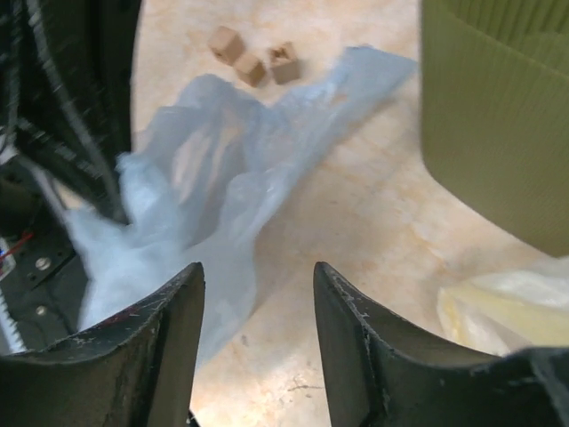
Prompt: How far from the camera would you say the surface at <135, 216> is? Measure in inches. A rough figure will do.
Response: 7 in

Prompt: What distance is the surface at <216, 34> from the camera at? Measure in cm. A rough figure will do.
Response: 47 cm

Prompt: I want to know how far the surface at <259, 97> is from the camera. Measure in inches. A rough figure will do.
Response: 18 in

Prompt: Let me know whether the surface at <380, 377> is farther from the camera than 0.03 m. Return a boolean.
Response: true

